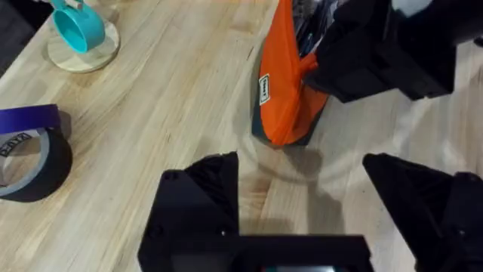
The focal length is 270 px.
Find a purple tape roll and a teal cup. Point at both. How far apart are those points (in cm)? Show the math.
Purple tape roll: at (20, 119), depth ≈ 28.6 cm
Teal cup: at (79, 23), depth ≈ 32.2 cm
Offset across the image ≈ 12.2 cm
Depth offset = 32.2 - 28.6 = 3.6 cm
Distance = √(offset across the image² + depth offset²) = √(12.2² + 3.6²) = 12.7 cm
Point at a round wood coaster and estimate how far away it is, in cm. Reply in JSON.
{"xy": [76, 63], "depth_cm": 39.1}
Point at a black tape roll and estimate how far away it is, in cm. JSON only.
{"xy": [39, 183], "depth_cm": 30.6}
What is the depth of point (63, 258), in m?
0.310
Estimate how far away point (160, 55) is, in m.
0.409
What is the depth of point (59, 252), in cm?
31.2
